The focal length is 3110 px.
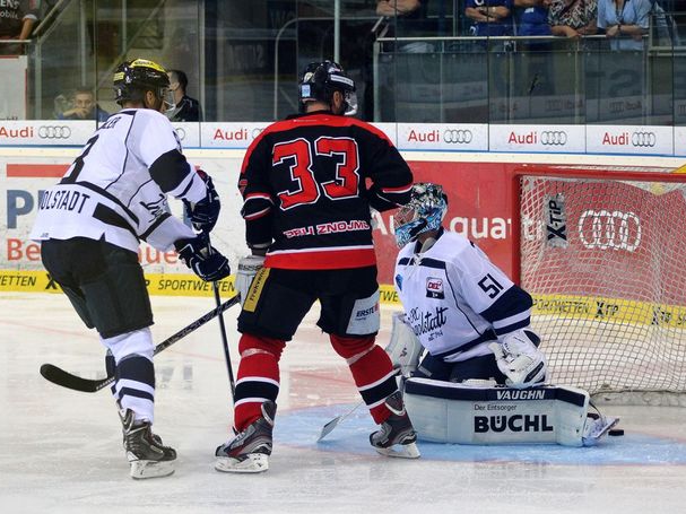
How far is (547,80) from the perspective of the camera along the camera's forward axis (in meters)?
17.5

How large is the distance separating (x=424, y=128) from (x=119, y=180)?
899 centimetres

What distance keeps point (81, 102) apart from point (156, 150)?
1008 cm

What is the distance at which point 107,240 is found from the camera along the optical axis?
8800mm

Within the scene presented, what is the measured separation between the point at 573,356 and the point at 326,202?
3.49 meters

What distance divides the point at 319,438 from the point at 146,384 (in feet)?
4.04

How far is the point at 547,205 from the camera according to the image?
1113 centimetres

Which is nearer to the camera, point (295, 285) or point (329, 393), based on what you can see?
point (295, 285)

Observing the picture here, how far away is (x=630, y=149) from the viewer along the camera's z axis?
16930mm

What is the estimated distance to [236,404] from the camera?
8.94 metres

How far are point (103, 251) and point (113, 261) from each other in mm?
42

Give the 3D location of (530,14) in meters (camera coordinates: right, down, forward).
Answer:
(1.08, -1.40, 17.99)

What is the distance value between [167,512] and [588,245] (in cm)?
545

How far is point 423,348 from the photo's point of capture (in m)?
10.3

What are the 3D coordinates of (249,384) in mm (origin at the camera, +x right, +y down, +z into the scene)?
(-267, 364, 8876)

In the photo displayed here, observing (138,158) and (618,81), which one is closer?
(138,158)

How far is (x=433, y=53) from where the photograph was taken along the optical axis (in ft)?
58.6

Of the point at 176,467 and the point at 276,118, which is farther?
the point at 276,118

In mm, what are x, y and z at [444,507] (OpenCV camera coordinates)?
(262, 645, 8007)

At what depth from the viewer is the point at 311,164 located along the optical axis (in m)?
8.91

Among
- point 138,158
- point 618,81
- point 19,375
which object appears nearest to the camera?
point 138,158

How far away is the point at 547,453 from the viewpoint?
9.43m

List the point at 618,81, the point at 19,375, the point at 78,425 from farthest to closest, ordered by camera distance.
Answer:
the point at 618,81
the point at 19,375
the point at 78,425
